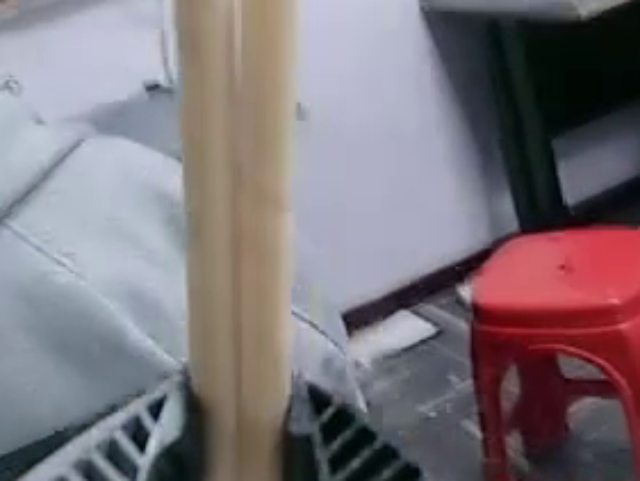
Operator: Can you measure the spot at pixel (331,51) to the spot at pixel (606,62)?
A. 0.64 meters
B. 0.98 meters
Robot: A
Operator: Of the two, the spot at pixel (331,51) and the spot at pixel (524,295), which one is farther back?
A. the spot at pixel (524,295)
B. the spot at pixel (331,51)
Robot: B
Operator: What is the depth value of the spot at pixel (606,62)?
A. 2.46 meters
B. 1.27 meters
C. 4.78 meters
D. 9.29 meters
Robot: A
